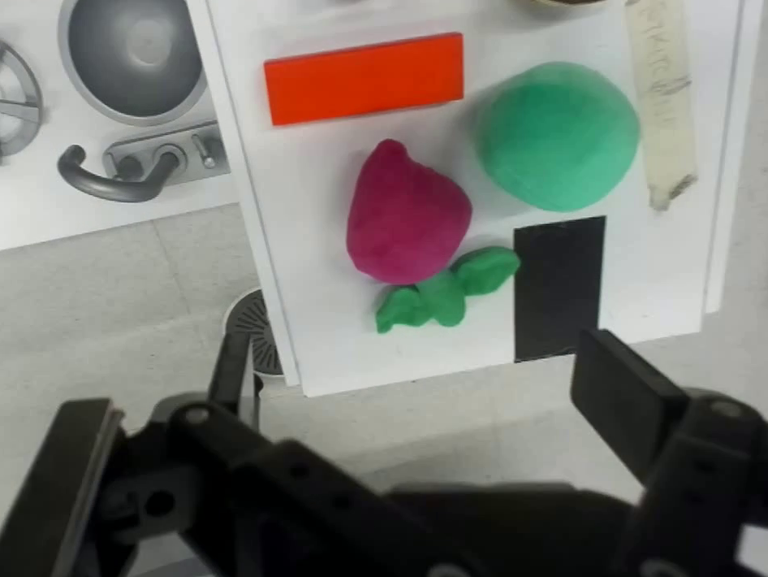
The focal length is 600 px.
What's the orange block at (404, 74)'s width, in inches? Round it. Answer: 1 in
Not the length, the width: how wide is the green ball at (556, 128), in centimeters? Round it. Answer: 6 cm
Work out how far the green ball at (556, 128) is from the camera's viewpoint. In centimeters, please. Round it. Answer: 25 cm
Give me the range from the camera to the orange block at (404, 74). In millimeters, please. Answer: 275 mm
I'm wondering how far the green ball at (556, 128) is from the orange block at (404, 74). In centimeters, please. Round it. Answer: 7 cm
